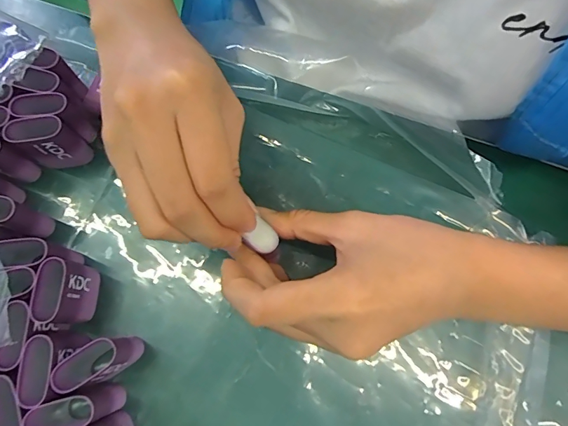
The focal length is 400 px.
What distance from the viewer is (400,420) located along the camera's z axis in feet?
0.750

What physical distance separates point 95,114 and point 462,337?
0.928 ft

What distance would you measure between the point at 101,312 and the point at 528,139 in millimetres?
280

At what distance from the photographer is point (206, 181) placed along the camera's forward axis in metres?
0.172

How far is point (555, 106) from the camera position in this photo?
186 mm

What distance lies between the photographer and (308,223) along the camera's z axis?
0.712 ft

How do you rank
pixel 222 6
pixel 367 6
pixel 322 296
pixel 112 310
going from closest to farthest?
pixel 322 296 → pixel 367 6 → pixel 112 310 → pixel 222 6

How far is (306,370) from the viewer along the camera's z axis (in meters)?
0.236

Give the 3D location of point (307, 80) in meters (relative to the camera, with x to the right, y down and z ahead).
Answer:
(0.018, -0.102, 0.304)

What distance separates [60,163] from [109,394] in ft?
0.496

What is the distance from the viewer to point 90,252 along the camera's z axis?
25.9 cm

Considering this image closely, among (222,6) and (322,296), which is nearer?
(322,296)

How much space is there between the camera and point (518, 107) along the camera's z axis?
21.1cm

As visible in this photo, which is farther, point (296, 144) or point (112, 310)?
point (296, 144)

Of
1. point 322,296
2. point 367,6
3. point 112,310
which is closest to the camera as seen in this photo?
point 322,296

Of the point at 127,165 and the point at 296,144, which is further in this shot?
the point at 296,144

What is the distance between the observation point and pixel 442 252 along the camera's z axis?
19.6 centimetres

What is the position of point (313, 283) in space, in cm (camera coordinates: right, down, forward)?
(1.3, 3.1, 17.5)

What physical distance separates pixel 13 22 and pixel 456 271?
30.7cm

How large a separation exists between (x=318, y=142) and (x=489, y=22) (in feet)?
0.425

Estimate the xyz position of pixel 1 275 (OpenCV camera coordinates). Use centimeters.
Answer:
(-15.2, 3.3, 21.3)

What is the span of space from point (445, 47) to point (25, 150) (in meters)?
0.250

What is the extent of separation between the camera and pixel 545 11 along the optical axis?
0.163 metres
